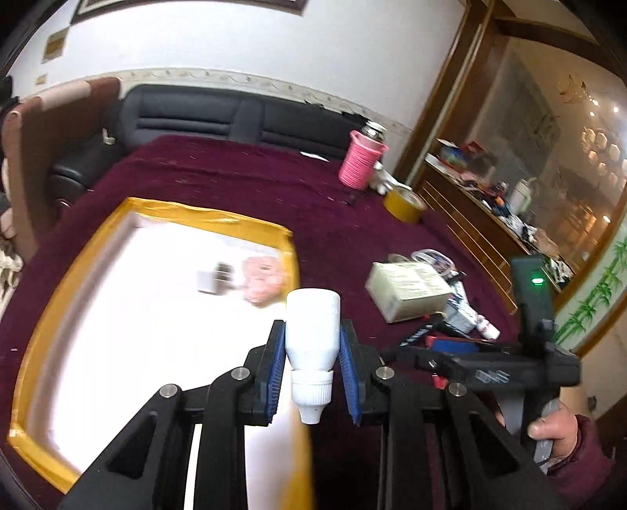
1. Determine the additional camera distance of the surface at column 354, row 235 over the surface at column 256, row 322.
A) 30.5 cm
B) 20.3 cm
B) 20.3 cm
2. What's the camera's distance to the surface at column 381, row 75?
A) 63.8 cm
B) 43.5 cm
C) 93.4 cm
D) 136.8 cm
D) 136.8 cm
3. Is the small white dropper bottle at column 312, row 344 set back farther from the camera than the surface at column 417, row 82?
A) Yes
B) No
B) No
